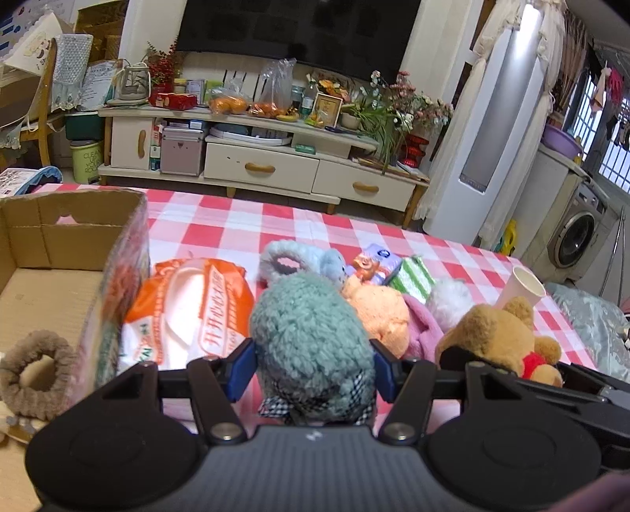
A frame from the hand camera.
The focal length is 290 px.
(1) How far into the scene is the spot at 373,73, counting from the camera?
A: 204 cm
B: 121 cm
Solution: B
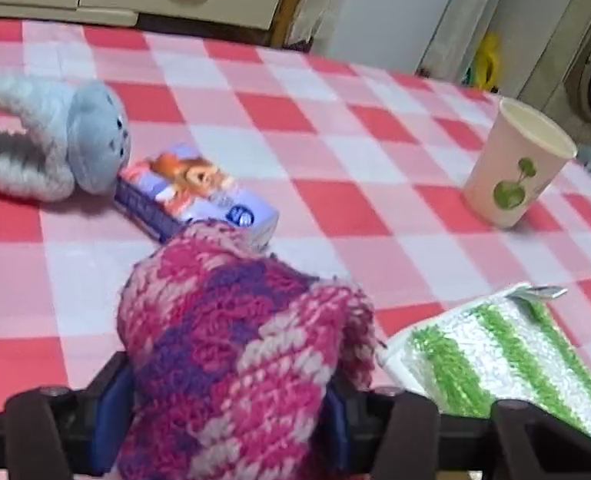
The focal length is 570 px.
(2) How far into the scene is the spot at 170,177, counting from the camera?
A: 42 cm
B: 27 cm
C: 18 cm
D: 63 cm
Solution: B
